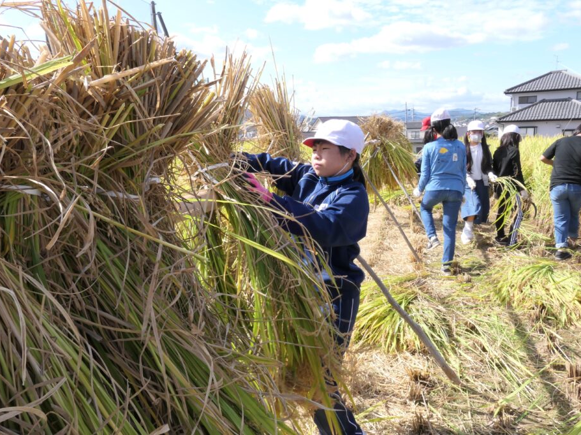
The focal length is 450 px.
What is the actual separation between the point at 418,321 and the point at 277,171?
1.72 m

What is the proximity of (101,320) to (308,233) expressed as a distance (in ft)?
2.27

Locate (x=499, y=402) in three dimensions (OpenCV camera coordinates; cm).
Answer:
(119, 105, 256)

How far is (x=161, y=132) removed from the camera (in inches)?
42.4

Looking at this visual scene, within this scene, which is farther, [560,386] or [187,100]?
[560,386]

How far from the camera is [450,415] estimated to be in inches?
98.8

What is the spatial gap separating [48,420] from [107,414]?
0.31ft

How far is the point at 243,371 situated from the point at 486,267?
4233 mm

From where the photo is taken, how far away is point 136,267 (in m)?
1.02

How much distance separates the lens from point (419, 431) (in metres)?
2.35

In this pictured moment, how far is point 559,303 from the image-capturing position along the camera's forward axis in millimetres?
3491

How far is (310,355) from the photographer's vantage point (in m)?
1.49

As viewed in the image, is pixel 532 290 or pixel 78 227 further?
pixel 532 290

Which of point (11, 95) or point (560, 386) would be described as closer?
point (11, 95)

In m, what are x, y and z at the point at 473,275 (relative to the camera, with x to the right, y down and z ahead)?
(1.83, 0.58, 4.50)

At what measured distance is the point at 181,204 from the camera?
1.25 meters

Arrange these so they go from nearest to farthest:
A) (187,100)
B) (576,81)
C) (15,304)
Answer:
(15,304)
(187,100)
(576,81)

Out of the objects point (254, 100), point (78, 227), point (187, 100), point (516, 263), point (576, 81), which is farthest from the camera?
point (576, 81)

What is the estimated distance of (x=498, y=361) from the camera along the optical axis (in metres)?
2.95

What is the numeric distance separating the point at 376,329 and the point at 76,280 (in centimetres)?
271

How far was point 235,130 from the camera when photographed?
1.74 m

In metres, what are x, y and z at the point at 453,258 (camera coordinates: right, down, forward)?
(1.67, 0.43, 4.64)

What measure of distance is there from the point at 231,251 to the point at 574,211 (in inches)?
189
